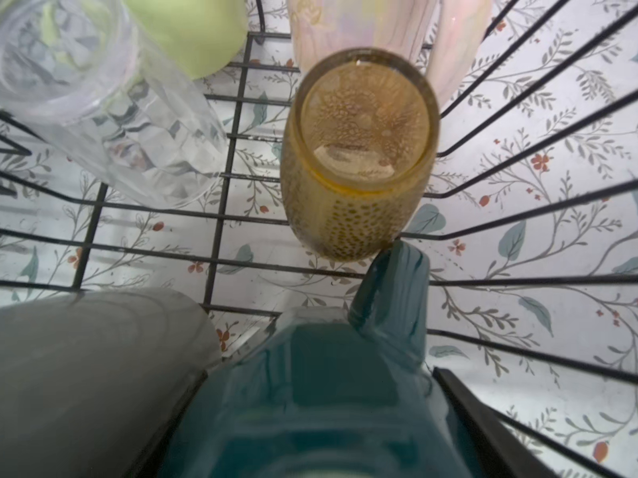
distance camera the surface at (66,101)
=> 3.8 inches
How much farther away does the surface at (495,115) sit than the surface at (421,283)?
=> 4.2 inches
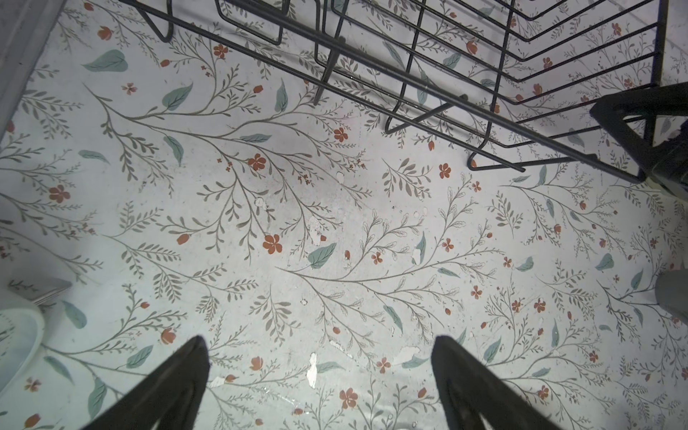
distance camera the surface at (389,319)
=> 9.8 inches
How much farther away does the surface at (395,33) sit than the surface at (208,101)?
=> 1.6 inches
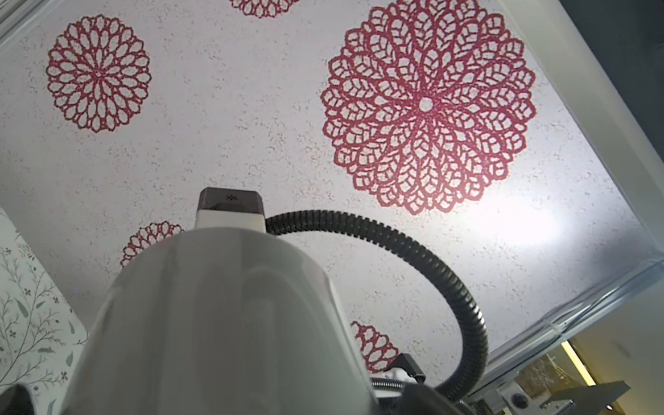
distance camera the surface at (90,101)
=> 24.7 inches
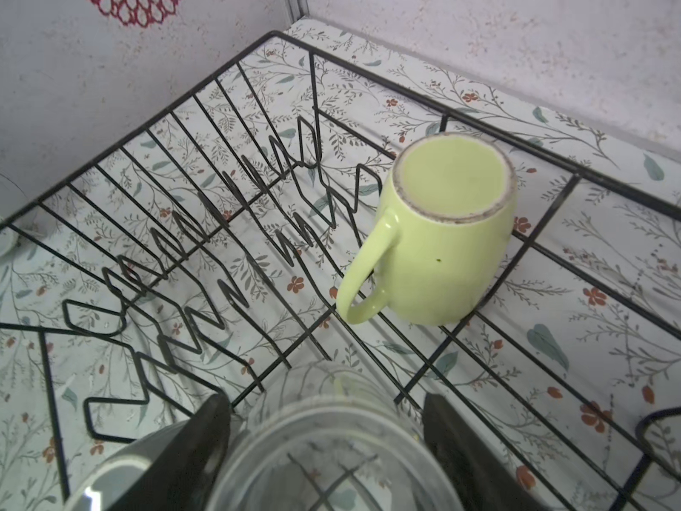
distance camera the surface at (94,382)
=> 10.4 inches
